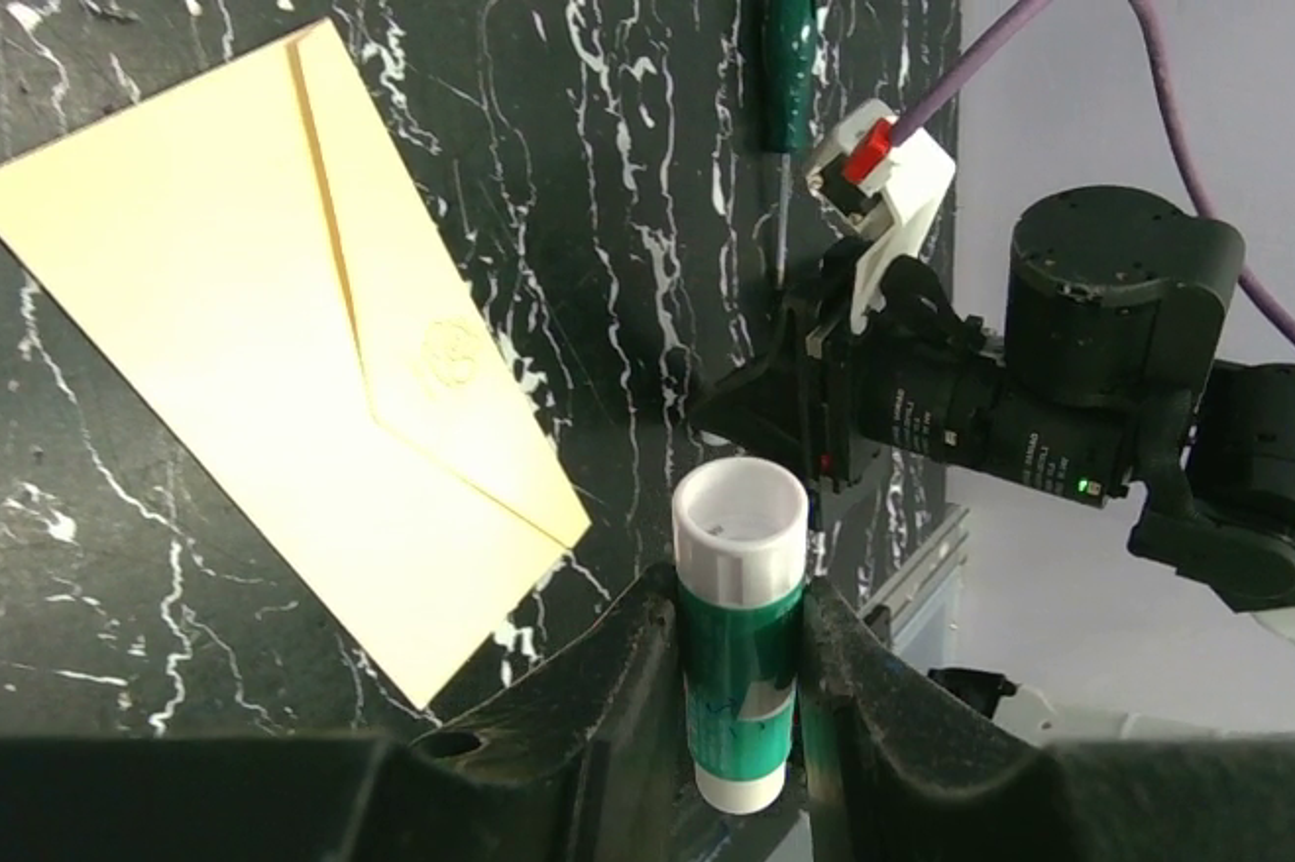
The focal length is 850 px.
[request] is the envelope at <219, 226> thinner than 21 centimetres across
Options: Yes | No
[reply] Yes
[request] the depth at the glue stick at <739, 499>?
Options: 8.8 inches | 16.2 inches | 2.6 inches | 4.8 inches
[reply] 4.8 inches
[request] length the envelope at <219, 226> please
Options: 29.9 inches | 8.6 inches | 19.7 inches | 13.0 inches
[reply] 8.6 inches
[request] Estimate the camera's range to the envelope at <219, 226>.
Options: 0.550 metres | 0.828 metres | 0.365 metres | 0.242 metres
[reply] 0.242 metres
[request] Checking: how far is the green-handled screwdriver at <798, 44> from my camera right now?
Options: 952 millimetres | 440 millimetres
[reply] 440 millimetres
